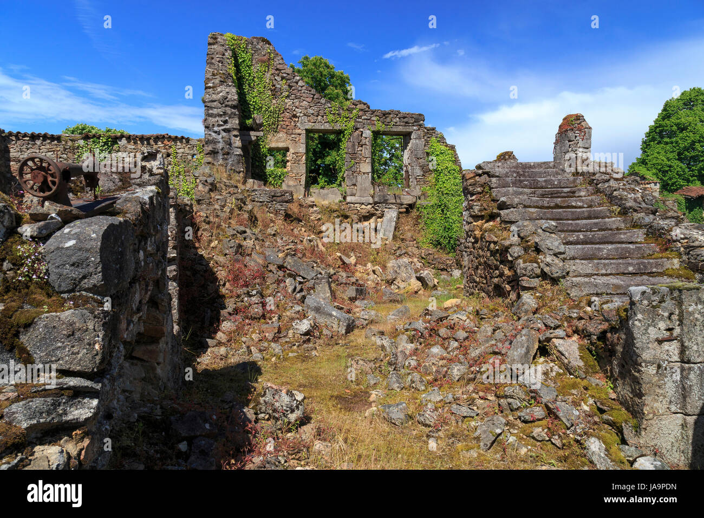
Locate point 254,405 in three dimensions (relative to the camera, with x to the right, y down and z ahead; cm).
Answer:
(-121, 182, 482)

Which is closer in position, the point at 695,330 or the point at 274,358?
the point at 695,330

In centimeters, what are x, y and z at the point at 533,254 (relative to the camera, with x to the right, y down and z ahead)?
(325, -7, 695)

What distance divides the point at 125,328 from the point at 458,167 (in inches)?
564

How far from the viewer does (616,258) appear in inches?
273

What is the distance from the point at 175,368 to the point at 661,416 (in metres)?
5.82

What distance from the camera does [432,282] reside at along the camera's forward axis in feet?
39.8

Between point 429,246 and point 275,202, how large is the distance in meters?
6.02

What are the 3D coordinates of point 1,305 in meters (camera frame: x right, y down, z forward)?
(-1.89, 0.25, 2.09)

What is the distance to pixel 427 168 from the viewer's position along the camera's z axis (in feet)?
52.0

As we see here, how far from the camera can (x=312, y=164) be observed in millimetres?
21281

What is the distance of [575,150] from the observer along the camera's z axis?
403 inches

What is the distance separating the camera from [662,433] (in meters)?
3.99

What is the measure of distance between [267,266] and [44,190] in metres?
6.93

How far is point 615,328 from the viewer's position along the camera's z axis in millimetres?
4746

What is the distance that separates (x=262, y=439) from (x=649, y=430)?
4.09 metres

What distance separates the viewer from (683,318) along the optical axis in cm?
404

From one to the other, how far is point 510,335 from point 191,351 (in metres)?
5.50

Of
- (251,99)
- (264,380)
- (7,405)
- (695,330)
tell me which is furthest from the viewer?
(251,99)

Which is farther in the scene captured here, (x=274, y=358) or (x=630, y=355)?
(x=274, y=358)

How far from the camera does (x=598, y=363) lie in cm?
498

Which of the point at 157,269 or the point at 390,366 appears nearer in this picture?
the point at 157,269

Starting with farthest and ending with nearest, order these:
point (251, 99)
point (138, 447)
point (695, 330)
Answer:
point (251, 99) → point (695, 330) → point (138, 447)
